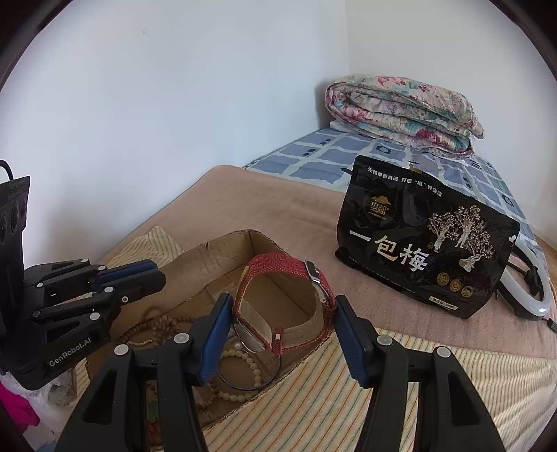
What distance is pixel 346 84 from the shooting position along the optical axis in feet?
2.332

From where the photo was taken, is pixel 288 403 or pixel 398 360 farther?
pixel 288 403

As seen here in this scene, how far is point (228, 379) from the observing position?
18.6 cm

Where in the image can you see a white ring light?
(536, 289)

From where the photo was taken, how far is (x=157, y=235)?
1.194 feet

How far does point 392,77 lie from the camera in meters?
0.631

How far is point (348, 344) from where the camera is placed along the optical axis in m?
0.084

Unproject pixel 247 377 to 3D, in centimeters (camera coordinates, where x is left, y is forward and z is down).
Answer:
(3.4, 18.7, 14.1)

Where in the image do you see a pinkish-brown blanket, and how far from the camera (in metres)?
(279, 209), 0.412 metres

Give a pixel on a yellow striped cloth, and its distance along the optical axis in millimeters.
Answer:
[331,400], 167 millimeters

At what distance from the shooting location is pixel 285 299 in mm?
257

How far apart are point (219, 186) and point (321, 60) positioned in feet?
2.813

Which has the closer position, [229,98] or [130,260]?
[130,260]

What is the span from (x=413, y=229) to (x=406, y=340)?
0.433ft

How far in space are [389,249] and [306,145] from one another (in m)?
0.637

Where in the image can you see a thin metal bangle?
[244, 382]

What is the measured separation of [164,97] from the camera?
34.1 centimetres

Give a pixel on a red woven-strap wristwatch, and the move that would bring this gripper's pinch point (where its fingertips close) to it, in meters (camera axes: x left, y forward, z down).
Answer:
(285,299), offset (-0.006, 0.128, 0.035)

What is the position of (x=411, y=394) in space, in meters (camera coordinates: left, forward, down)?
(-0.141, 0.153, 0.164)

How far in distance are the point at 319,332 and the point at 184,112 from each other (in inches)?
20.62

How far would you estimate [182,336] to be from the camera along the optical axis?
0.252 ft

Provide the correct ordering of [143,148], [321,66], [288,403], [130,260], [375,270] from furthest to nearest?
[321,66], [143,148], [130,260], [375,270], [288,403]
